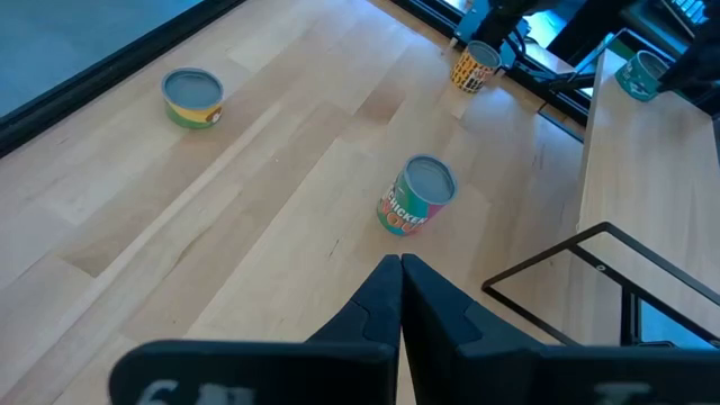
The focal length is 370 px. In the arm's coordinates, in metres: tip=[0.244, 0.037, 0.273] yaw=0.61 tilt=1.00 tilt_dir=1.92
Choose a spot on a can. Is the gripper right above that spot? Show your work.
Can: at (421, 191)
Going straight down, the gripper lands at: (262, 391)
Error right in the image ≈ 0.127 m
Error up in the image ≈ 0.188 m
Image right, in the arm's axes = (cos(yaw), sin(yaw)) = (cos(0.61), sin(0.61)) = (0.820, 0.573)
Image up, in the arm's axes = (-sin(yaw), cos(yaw)) = (-0.573, 0.820)
Move = error right × image right + error up × image up = 0.127 × (0.820, 0.573) + 0.188 × (-0.573, 0.820) = (-0.004, 0.227) m
Target = tip + move = (0.244, 0.037) + (-0.004, 0.227) = (0.240, 0.264) m
Length of the move = √((-0.004)² + 0.227²) = 0.227 m
Lined up (within 0.02 m)? 0.227 ≥ 0.02, so no
